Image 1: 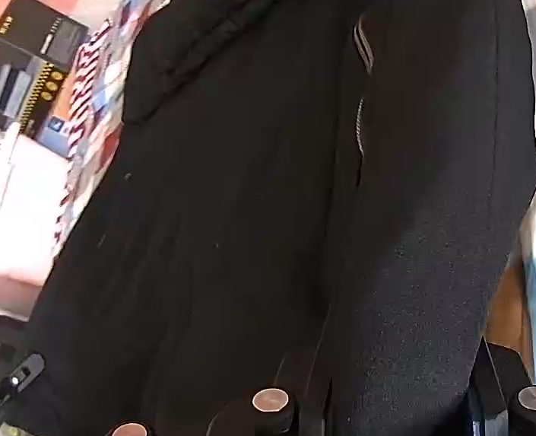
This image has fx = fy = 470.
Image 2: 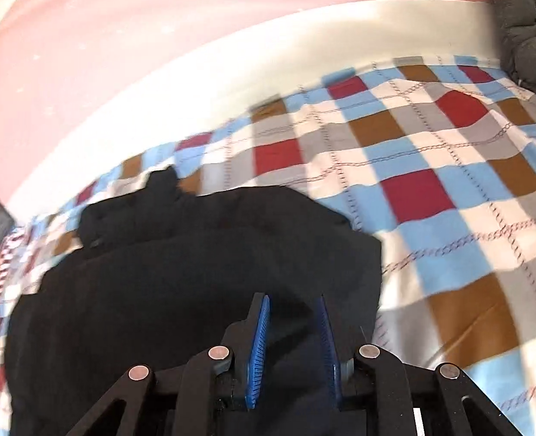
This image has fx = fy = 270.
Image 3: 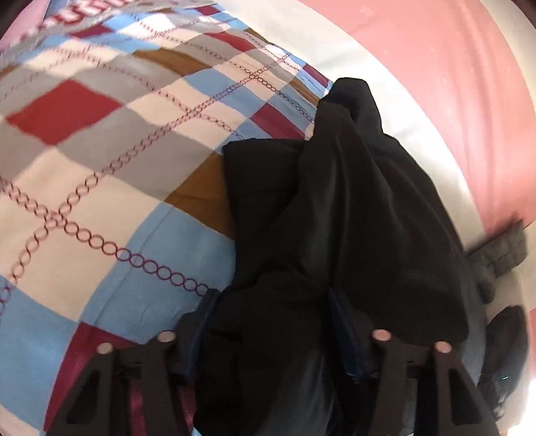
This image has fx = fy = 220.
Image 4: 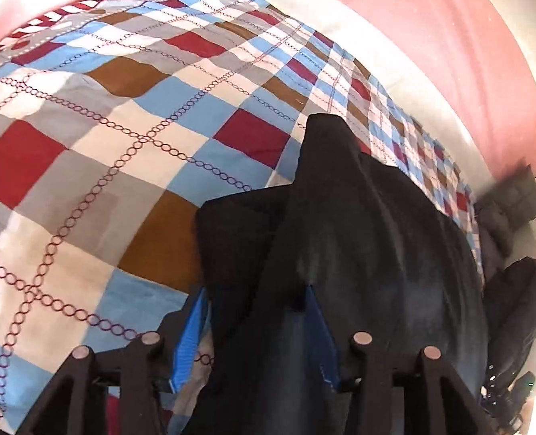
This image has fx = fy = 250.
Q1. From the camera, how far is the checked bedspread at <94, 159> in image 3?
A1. Roughly 8.9cm

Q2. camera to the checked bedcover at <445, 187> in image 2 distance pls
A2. Roughly 24.4cm

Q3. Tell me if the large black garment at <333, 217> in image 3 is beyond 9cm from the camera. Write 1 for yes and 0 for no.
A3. 1

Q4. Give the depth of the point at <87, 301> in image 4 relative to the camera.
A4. Roughly 10.7cm

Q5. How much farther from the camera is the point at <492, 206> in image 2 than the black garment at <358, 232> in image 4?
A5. 4.2cm

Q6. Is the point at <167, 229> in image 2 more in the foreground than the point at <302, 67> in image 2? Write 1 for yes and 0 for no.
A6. 1

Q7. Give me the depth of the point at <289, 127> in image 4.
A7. Roughly 30.7cm

